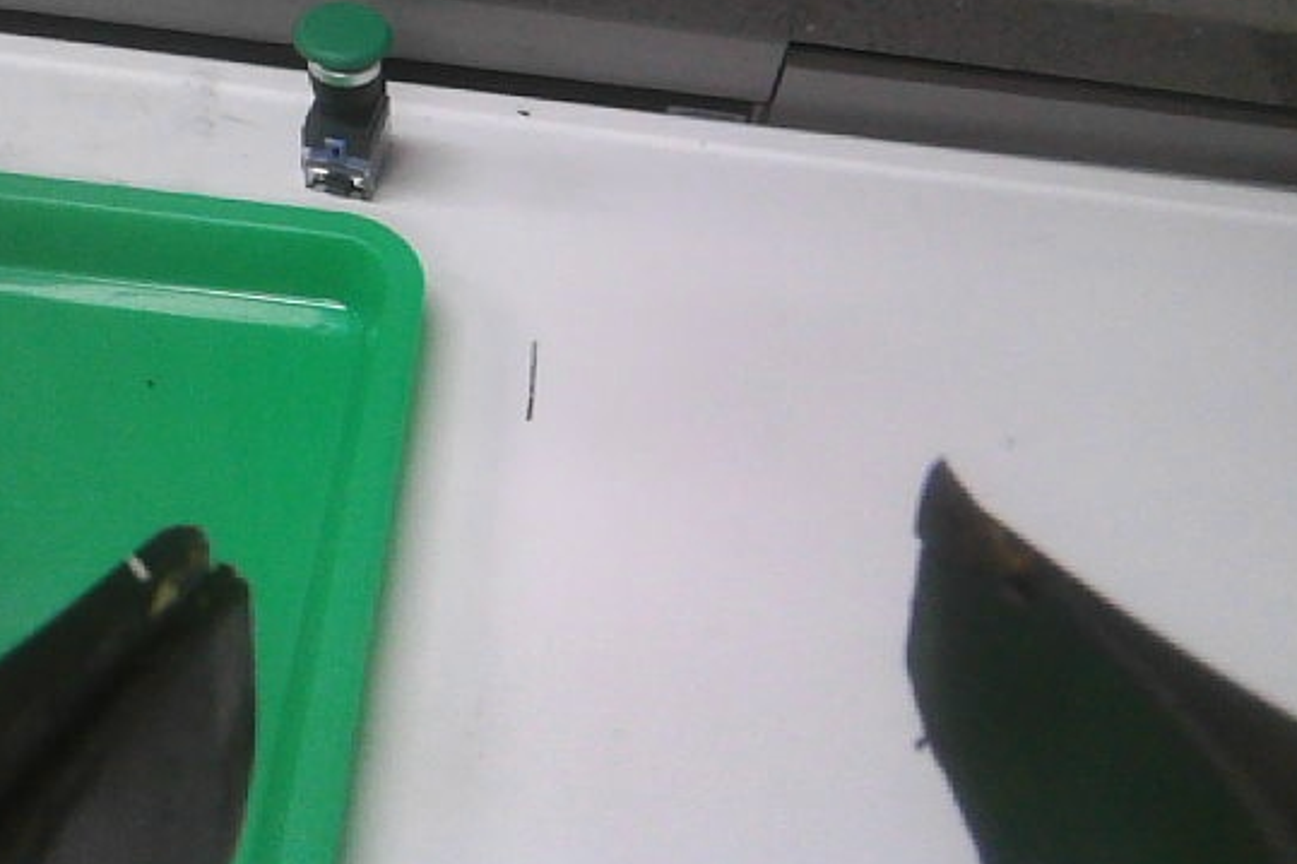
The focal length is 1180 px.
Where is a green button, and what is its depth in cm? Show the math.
Position in the image: (345, 37)
Edge pixels: (294, 37), (391, 37)
Size in the image = 391 - 294 = 97 px
Actual size: about 3.7 cm
Distance = focal length * actual size / size in the image = 1180 * 3.7 / 97 = 45.0 cm
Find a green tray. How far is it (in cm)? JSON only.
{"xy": [44, 369], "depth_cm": 43.4}
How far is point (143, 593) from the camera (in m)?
0.096
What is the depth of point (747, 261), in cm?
51.8
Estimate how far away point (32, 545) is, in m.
0.389
